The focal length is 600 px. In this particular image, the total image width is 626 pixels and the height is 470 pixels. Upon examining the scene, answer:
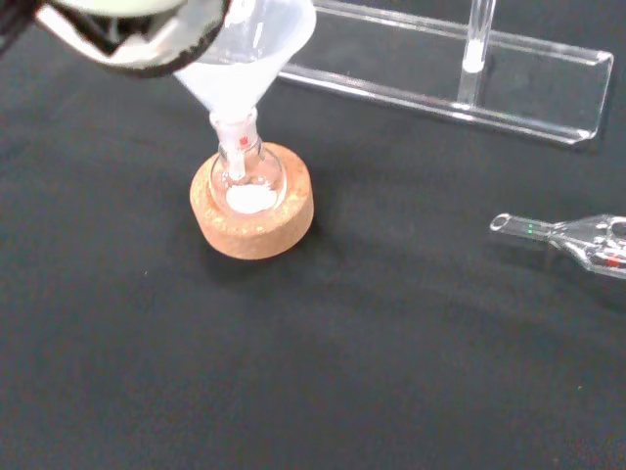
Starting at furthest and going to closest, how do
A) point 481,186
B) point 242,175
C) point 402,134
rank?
point 402,134, point 481,186, point 242,175

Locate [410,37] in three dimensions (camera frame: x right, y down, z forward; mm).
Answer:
(79, -167, 505)

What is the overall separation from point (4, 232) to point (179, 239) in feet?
0.403

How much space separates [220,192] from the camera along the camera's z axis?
1.233 ft

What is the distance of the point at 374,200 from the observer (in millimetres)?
410

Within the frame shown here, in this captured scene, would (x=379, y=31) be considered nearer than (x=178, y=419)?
No

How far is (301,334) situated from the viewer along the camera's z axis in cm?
35.5

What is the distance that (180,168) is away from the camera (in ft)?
1.439

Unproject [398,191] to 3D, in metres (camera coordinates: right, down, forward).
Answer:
(0.057, -0.031, 0.413)

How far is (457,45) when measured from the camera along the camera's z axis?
0.494 m

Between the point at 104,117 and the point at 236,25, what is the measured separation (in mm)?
216

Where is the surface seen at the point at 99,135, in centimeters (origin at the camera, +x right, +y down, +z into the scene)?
(-16.7, -7.7, 46.4)

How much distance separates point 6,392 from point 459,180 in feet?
1.025

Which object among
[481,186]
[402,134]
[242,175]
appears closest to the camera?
[242,175]

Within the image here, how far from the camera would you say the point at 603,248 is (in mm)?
361

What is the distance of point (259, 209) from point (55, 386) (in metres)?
0.156

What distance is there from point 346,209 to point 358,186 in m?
0.021

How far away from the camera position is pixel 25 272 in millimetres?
394

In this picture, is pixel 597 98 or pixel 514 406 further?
pixel 597 98

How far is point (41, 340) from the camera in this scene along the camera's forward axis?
364 mm

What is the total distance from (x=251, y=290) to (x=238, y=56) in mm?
144

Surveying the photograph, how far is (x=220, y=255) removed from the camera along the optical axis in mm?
391

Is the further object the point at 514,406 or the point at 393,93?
the point at 393,93
